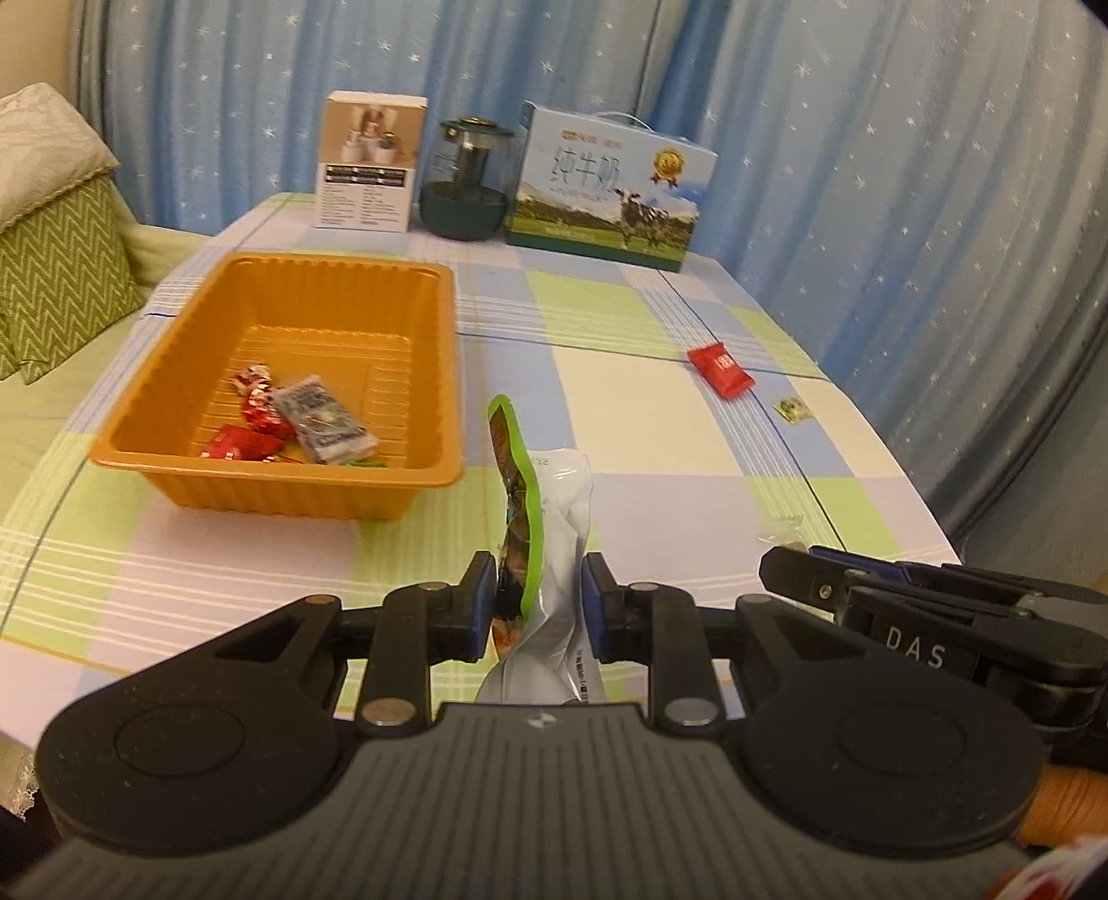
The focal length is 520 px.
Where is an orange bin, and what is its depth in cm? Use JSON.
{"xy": [371, 326], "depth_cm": 44.8}
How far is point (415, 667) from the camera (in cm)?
7.1
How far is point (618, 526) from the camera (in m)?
0.345
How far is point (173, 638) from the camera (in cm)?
20.6
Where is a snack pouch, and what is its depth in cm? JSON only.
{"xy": [548, 664], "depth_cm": 12.8}
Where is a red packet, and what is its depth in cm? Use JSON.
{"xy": [713, 361], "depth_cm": 51.3}
